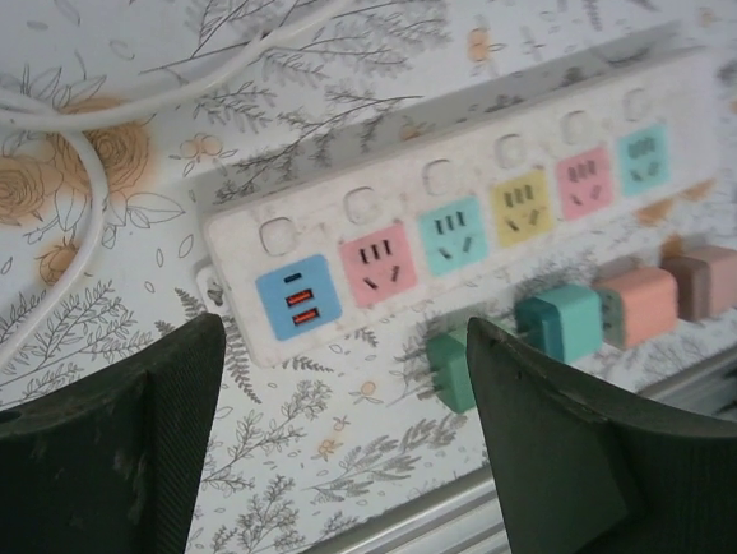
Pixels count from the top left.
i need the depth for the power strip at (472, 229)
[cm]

25.6 centimetres

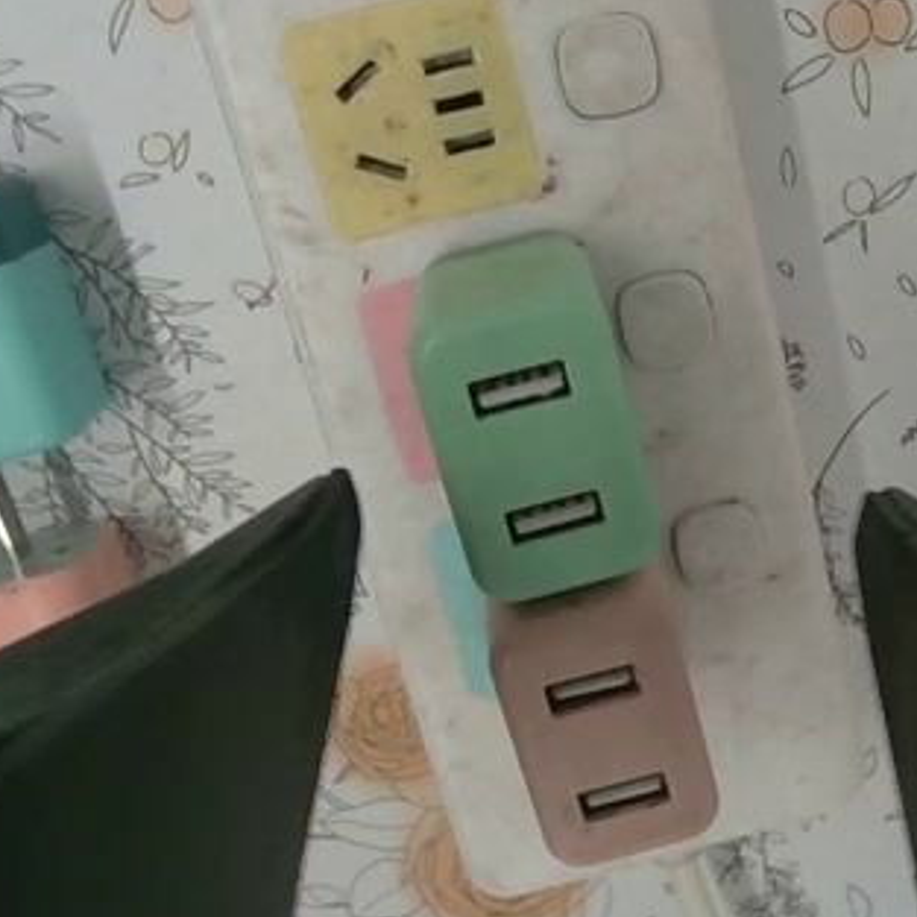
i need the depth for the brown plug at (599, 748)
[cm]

15.6 centimetres

